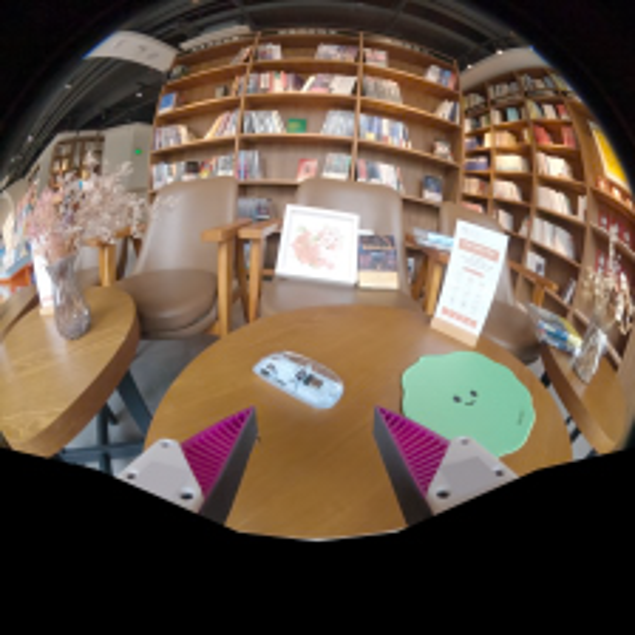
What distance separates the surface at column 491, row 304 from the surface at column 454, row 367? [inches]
31.9 in

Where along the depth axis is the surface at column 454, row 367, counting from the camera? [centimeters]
35.1 cm

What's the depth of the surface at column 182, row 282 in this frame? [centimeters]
81.8 cm

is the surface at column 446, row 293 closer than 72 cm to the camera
yes

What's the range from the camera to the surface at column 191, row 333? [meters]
0.689 m

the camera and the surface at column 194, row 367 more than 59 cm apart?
no

